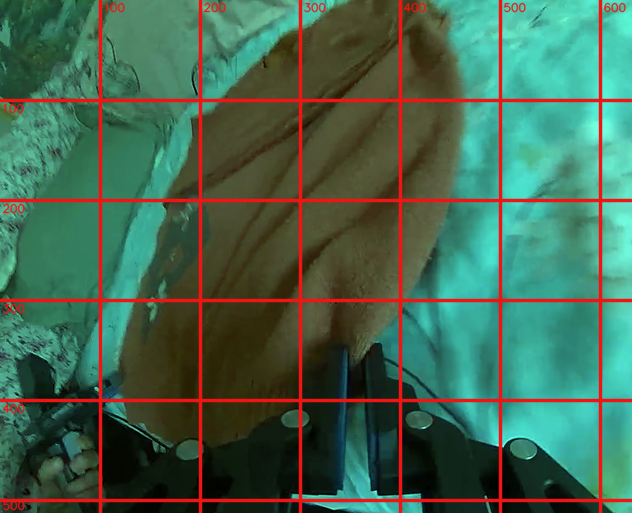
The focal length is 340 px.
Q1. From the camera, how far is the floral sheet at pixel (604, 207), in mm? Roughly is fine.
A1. The scene depth at the floral sheet at pixel (604, 207) is 78 millimeters.

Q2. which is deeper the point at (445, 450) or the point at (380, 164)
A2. Out of the point at (445, 450) and the point at (380, 164), the one further from the camera is the point at (380, 164).

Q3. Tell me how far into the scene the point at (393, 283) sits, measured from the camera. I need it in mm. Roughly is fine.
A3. As far as I can tell, the point at (393, 283) is 123 millimeters from the camera.

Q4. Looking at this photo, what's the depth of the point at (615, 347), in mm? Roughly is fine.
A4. The estimated depth of the point at (615, 347) from the camera is 63 millimeters.

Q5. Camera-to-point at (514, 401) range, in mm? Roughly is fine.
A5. The distance from the camera to the point at (514, 401) is 82 millimeters.

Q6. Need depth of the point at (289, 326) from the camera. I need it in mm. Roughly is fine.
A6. The distance between the lens and the point at (289, 326) is 140 millimeters.

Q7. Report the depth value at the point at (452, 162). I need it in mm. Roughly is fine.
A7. From the viewpoint of this photo, the point at (452, 162) is 136 millimeters away.

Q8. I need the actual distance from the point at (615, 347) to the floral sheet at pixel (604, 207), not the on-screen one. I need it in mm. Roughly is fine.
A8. The direct distance between the point at (615, 347) and the floral sheet at pixel (604, 207) works out to 45 millimeters.

